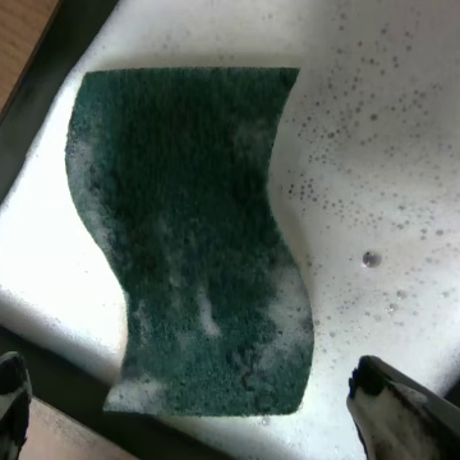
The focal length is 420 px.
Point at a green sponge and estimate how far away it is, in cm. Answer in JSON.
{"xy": [193, 243], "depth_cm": 14.8}
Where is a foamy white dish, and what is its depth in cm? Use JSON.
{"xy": [442, 152], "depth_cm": 15.3}
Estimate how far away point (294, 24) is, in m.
0.149
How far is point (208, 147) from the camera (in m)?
0.138
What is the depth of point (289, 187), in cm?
16.1
